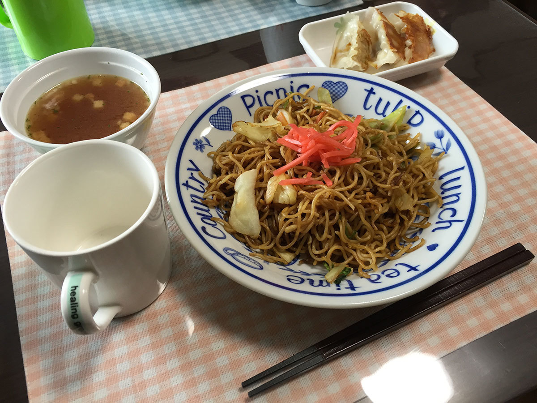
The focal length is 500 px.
The true width of the blue and white plate at column 309, row 277 is 8.7 inches.
If the pair of chopsticks and the cabbage piece at column 245, row 206 were placed side by side, the bigger would be the pair of chopsticks.
The real width of the plate of fried noodles at column 325, row 188 is roughly 9.1 inches.
